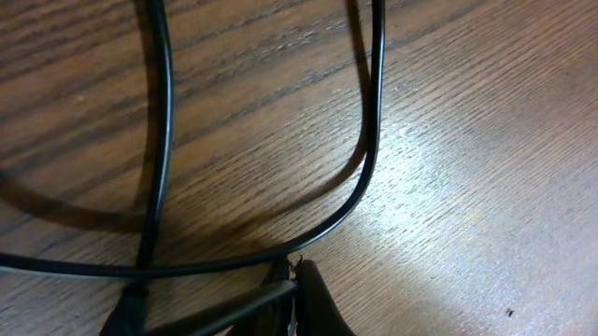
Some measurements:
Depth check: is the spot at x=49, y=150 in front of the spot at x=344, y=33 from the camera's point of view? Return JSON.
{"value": true}
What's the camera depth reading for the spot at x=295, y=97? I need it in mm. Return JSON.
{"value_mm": 89}
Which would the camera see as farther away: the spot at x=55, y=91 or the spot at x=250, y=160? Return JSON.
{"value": "spot at x=250, y=160"}
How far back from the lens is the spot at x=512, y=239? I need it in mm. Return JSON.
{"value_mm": 152}
